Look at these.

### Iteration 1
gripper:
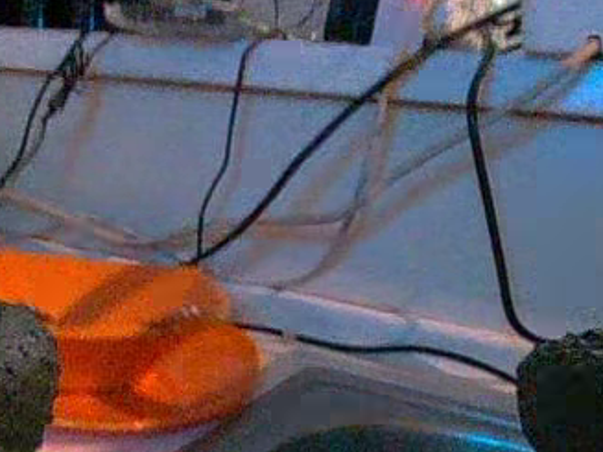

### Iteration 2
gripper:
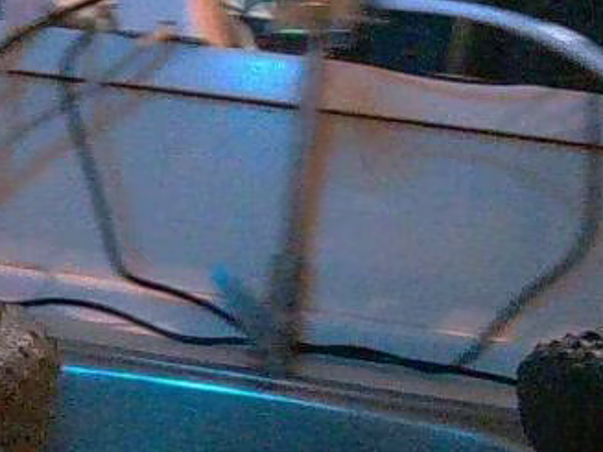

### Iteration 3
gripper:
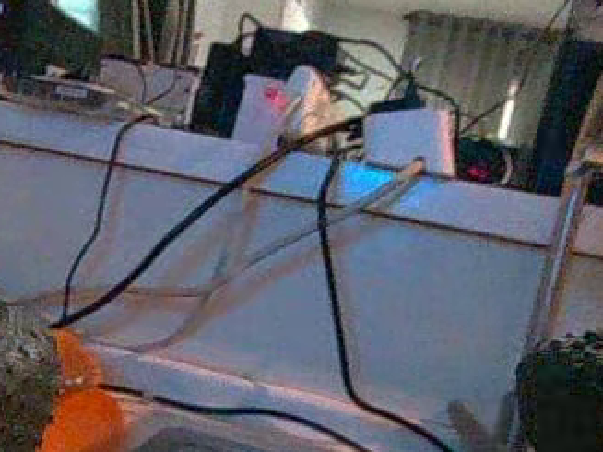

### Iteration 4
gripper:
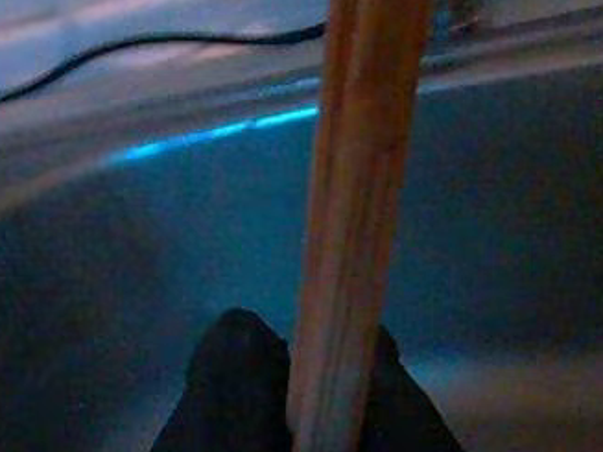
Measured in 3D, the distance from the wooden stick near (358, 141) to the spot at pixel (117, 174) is 0.275 m.
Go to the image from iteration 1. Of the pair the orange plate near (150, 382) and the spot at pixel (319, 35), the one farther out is the spot at pixel (319, 35).
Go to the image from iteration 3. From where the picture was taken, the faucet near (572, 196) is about 0.511 m away.
